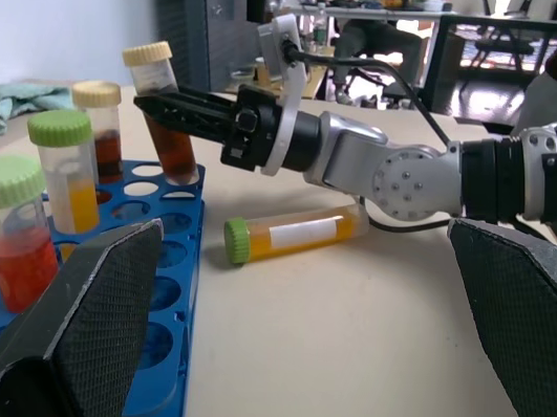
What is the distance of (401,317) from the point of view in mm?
272

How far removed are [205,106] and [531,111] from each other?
831 millimetres

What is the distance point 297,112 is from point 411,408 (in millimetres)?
203

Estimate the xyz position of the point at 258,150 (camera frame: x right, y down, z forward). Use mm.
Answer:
(-15, -44, 309)

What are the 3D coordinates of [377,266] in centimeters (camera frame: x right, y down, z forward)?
(7.5, 4.4, 31.7)

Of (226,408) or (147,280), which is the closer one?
(147,280)

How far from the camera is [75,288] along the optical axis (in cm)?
6.4

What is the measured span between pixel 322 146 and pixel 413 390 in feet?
0.58

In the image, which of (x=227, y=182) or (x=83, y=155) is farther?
(x=227, y=182)

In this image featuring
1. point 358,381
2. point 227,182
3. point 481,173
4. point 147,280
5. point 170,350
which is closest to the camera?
point 147,280

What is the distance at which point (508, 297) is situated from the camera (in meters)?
0.08

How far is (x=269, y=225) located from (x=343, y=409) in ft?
0.46

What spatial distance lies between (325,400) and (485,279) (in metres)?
0.16

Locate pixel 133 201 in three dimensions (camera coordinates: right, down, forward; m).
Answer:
(-0.108, -0.005, 0.307)

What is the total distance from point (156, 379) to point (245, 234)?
0.450 feet

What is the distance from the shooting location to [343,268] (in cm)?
31.4

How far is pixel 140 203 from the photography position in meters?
0.31

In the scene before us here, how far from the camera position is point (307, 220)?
12.79 inches

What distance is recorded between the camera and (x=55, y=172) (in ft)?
0.79

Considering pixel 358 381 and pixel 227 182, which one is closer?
pixel 358 381

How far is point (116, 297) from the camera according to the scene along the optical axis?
74 millimetres

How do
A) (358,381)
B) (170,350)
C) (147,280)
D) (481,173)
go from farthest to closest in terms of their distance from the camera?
(481,173) → (358,381) → (170,350) → (147,280)

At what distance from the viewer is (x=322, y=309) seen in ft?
0.91
